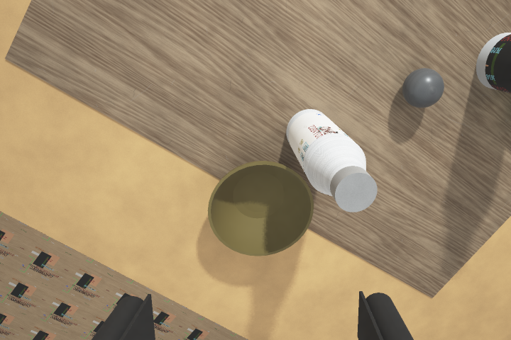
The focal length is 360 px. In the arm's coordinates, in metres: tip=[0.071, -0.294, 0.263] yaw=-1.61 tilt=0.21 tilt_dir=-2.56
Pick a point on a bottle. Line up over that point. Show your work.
Bottle: pixel (331, 160)
Going straight down, the gripper lands at: (239, 150)
Offset right in the picture ≈ 0.065 m
Offset up in the picture ≈ 0.032 m (measured in the arm's xy plane; from this camera angle, the point appears below the landing spot)
Picture right, in the arm's axes = (cos(yaw), sin(yaw)) = (cos(-1.61), sin(-1.61)) = (-0.039, -0.999)
Picture up, in the arm's axes = (-sin(yaw), cos(yaw)) = (0.999, -0.039)
Move = offset right × picture right + offset up × picture up = 0.065 × (-0.039, -0.999) + 0.032 × (0.999, -0.039) = (0.029, -0.066) m
New position = tip + move = (0.071, -0.294) + (0.029, -0.066) = (0.100, -0.360) m
Length of the move = √(0.029² + (-0.066)²) = 0.072 m
Lined up already (within 0.02 m)? 0.072 ≥ 0.02, so no
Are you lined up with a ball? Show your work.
Ball: pixel (423, 88)
Going straight down, the gripper lands at: (239, 150)
Offset right in the picture ≈ 0.180 m
Offset up in the picture ≈ 0.067 m
Picture right, in the arm's axes = (cos(yaw), sin(yaw)) = (cos(-1.61), sin(-1.61)) = (-0.039, -0.999)
Picture up, in the arm's axes = (-sin(yaw), cos(yaw)) = (0.999, -0.039)
Move = offset right × picture right + offset up × picture up = 0.180 × (-0.039, -0.999) + 0.067 × (0.999, -0.039) = (0.060, -0.182) m
New position = tip + move = (0.071, -0.294) + (0.060, -0.182) = (0.131, -0.476) m
Length of the move = √(0.060² + (-0.182)²) = 0.192 m
Lined up (within 0.02 m)? 0.192 ≥ 0.02, so no
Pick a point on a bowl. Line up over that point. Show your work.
Bowl: pixel (260, 208)
Going straight down, the gripper lands at: (239, 150)
Offset right in the picture ≈ 0.020 m
Offset up in the picture ≈ -0.070 m
Picture right, in the arm's axes = (cos(yaw), sin(yaw)) = (cos(-1.61), sin(-1.61)) = (-0.039, -0.999)
Picture up, in the arm's axes = (-sin(yaw), cos(yaw)) = (0.999, -0.039)
Move = offset right × picture right + offset up × picture up = 0.020 × (-0.039, -0.999) + (-0.070) × (0.999, -0.039) = (-0.071, -0.017) m
New position = tip + move = (0.071, -0.294) + (-0.071, -0.017) = (0.000, -0.311) m
Length of the move = √((-0.071)² + (-0.017)²) = 0.073 m
Lined up already (within 0.02 m)? 0.073 ≥ 0.02, so no
